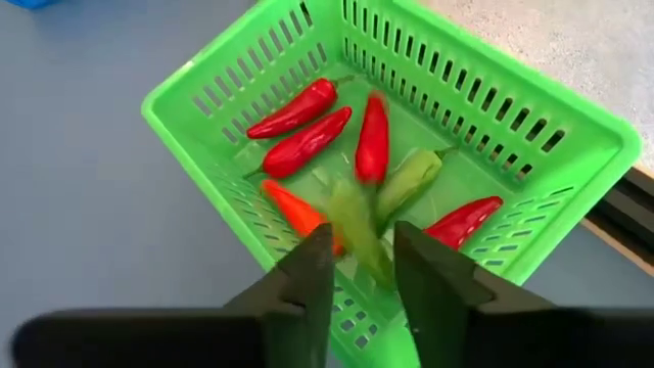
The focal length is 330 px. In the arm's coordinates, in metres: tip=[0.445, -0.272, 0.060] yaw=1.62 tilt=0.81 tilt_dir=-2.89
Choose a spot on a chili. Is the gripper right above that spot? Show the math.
Chili: pixel (302, 216)
Going straight down, the gripper lands at: (370, 265)
Error right in the image: about -0.031 m
Error up in the image: about 0.024 m
Image right, in the arm's axes = (cos(yaw), sin(yaw)) = (cos(1.62), sin(1.62)) = (-0.049, 0.999)
Image up, in the arm's axes = (-sin(yaw), cos(yaw)) = (-0.999, -0.049)
Move = error right * image right + error up * image up = -0.031 * (-0.049, 0.999) + 0.024 * (-0.999, -0.049) = (-0.022, -0.032) m
New position = tip + move = (0.445, -0.272) + (-0.022, -0.032) = (0.423, -0.304) m
Length of the move = sqrt((-0.022)^2 + (-0.032)^2) = 0.039 m
Lined up (within 0.02 m)? 0.039 >= 0.02, so no
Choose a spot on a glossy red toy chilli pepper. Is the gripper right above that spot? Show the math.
Glossy red toy chilli pepper: pixel (298, 148)
Going straight down, the gripper lands at: (370, 265)
Error right in the image: about -0.034 m
Error up in the image: about 0.060 m
Image right, in the arm's axes = (cos(yaw), sin(yaw)) = (cos(1.62), sin(1.62)) = (-0.049, 0.999)
Image up, in the arm's axes = (-sin(yaw), cos(yaw)) = (-0.999, -0.049)
Move = error right * image right + error up * image up = -0.034 * (-0.049, 0.999) + 0.060 * (-0.999, -0.049) = (-0.058, -0.037) m
New position = tip + move = (0.445, -0.272) + (-0.058, -0.037) = (0.387, -0.309) m
Length of the move = sqrt((-0.058)^2 + (-0.037)^2) = 0.069 m
Lined up (within 0.02 m)? 0.069 >= 0.02, so no
